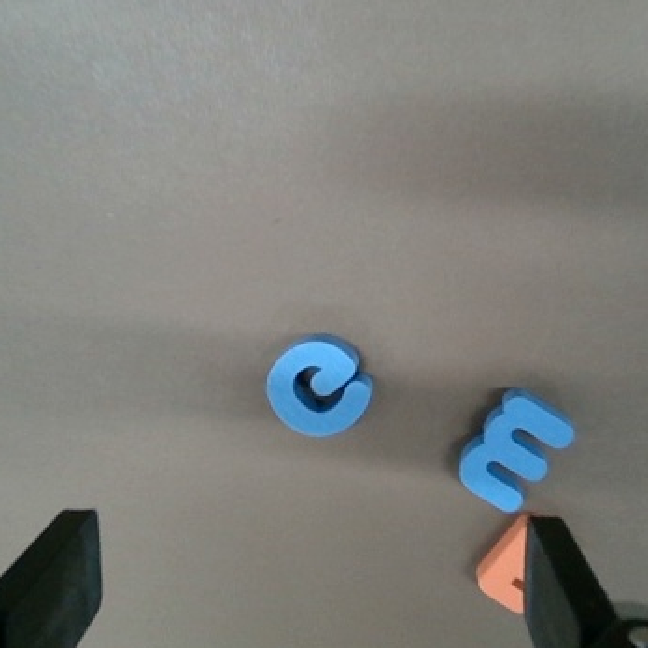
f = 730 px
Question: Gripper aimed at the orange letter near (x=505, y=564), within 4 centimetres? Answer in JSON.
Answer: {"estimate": false}

